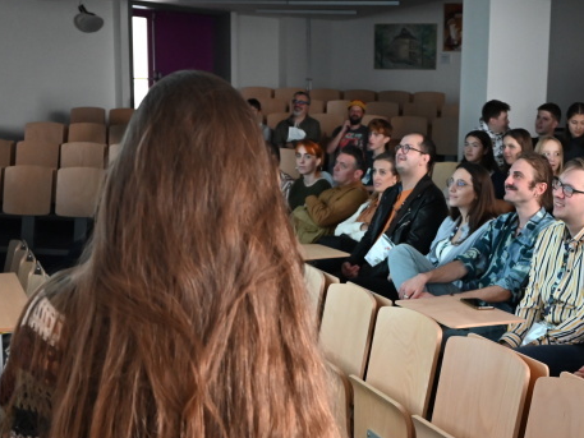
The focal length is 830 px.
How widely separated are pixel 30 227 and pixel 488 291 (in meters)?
4.84

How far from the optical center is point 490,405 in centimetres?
221

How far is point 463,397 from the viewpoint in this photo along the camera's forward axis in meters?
2.32

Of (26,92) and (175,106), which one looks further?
(26,92)

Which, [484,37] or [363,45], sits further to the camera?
[363,45]

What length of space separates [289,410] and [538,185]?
9.84ft

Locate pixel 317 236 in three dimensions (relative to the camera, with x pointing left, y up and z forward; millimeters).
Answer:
(-178, -122, 5652)

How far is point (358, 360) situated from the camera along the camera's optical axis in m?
2.96

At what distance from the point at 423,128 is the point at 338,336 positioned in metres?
7.98

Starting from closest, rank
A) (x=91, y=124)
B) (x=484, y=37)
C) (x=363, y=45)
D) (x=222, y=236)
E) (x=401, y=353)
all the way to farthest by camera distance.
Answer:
(x=222, y=236) → (x=401, y=353) → (x=484, y=37) → (x=91, y=124) → (x=363, y=45)

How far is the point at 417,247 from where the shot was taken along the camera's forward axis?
4.62m

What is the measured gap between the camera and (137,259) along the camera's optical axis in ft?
3.15

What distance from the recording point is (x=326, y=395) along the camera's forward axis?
3.44 ft

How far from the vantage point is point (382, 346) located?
9.09ft

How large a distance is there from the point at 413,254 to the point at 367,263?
0.54 m

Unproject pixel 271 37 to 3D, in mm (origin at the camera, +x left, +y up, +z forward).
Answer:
(325, 3248, 15463)

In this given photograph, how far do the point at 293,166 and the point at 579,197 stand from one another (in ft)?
16.9

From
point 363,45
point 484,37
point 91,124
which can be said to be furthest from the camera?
point 363,45

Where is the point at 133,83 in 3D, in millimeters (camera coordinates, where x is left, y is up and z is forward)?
(2612, 2263, 14830)

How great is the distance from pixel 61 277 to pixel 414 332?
168 centimetres

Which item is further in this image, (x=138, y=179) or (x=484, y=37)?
(x=484, y=37)

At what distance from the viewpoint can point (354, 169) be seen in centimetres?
571

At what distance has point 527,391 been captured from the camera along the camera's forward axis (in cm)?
210
